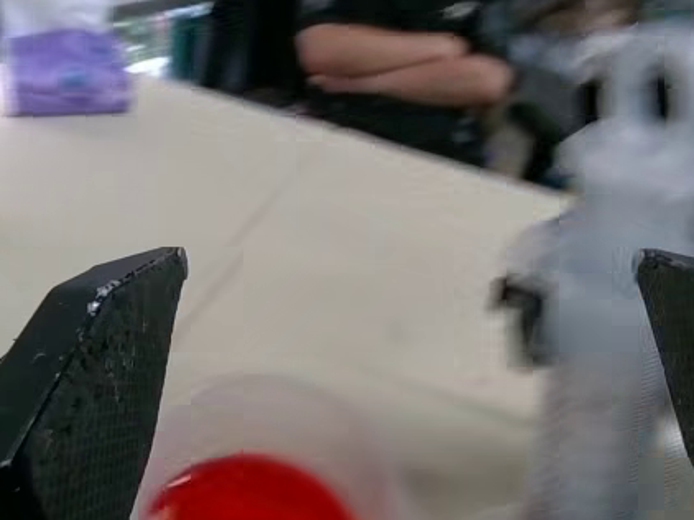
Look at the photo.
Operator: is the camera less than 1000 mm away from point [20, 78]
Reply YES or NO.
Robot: YES
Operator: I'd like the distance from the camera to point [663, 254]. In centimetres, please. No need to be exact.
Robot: It's about 10 cm away.
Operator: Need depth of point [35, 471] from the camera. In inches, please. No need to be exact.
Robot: Looks like 2 in.
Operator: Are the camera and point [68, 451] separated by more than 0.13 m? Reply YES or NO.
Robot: NO
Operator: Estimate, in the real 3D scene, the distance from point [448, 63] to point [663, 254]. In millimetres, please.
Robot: About 1055 mm apart.
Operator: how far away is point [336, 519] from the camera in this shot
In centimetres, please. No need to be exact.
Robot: It's about 26 cm away.
